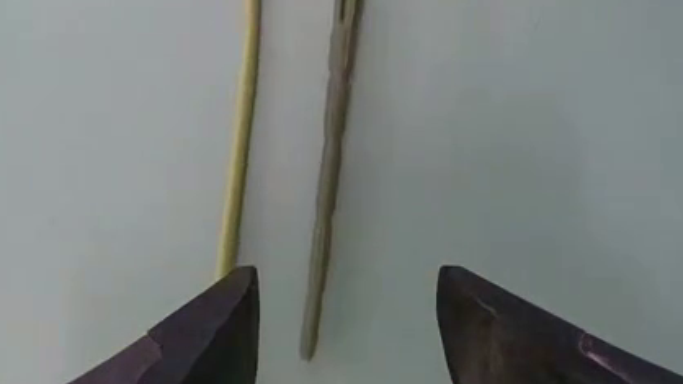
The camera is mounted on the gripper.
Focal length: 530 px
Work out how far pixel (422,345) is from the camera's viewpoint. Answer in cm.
about 13.7 cm
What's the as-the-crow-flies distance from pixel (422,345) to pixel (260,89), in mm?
about 81 mm
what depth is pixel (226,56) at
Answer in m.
about 0.146 m
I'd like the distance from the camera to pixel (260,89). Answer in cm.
about 14.5 cm
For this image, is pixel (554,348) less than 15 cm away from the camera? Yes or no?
yes
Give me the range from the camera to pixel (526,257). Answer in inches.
about 5.5 in
